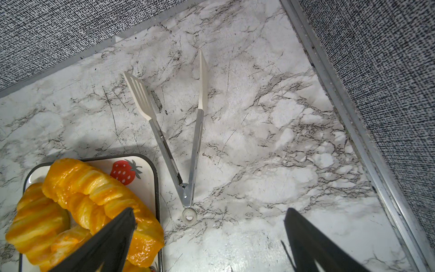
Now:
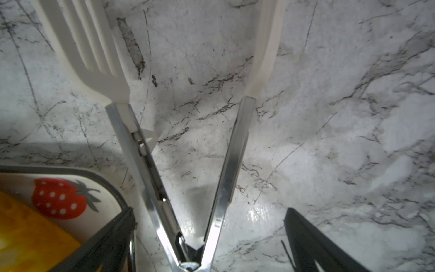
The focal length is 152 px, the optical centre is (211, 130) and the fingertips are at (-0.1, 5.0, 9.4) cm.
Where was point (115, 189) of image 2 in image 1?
[150, 161]
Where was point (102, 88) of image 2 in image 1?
[147, 115]
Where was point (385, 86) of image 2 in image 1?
[267, 98]
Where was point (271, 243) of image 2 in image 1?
[231, 187]
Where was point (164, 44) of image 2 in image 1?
[169, 97]
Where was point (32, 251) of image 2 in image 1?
[117, 185]
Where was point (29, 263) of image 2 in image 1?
[117, 188]
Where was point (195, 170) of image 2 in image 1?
[186, 150]
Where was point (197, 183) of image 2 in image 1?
[188, 157]
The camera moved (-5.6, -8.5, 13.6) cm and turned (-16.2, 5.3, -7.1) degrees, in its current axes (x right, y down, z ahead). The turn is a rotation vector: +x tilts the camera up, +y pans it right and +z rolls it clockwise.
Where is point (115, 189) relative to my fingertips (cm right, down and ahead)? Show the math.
Match in image 1: (150, 161)
Lens distortion: small
With the camera's turn undone = (150, 161) rotated by (16.2, -5.3, 7.1) degrees = (133, 109)
Disparity in y = 109 − 189 = -80 px
Pixels from centre = 109 − 130 = -21 px
Depth = (focal length × move down − pixels from centre × move ahead) ÷ disparity = (152 × (-8.5) − (-21) × 13.6) ÷ (-80) = (-1292 − (-285.6)) ÷ (-80) = -1006.4 ÷ (-80) = 12.6 cm
Right of the camera ≈ -7.9 cm
Down from the camera ≈ 4.5 cm
From the fingertips = (right, down, depth) − fingertips = (-7.9, 4.5, 12.6) − (-0.1, 5.0, 9.4) = (-7.8, -0.5, 3.2) cm
Between the fingers? no
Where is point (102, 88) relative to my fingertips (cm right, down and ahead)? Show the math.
Match in image 1: (147, 115)
Lens distortion: small
With the camera's turn undone = (147, 115) rotated by (16.2, -5.3, 7.1) degrees = (129, 57)
Disparity in y = 57 − 88 = -31 px
Pixels from centre = 57 − 130 = -73 px
Depth = (focal length × move down − pixels from centre × move ahead) ÷ disparity = (152 × (-8.5) − (-73) × 13.6) ÷ (-31) = (-1292 − (-992.8)) ÷ (-31) = -299.2 ÷ (-31) = 9.7 cm
Right of the camera ≈ -6.9 cm
Down from the camera ≈ -2.5 cm
From the fingertips = (right, down, depth) − fingertips = (-6.9, -2.5, 9.7) − (-0.1, 5.0, 9.4) = (-6.8, -7.5, 0.3) cm
Between the fingers? no
